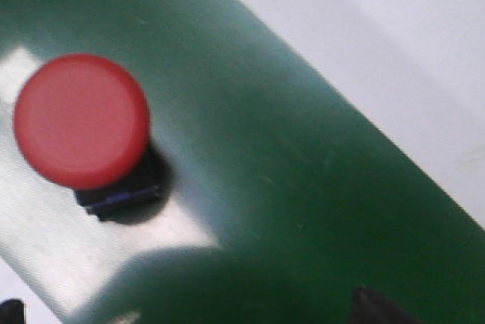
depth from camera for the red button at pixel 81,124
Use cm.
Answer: 13.9
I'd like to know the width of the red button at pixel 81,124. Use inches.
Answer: 1.4
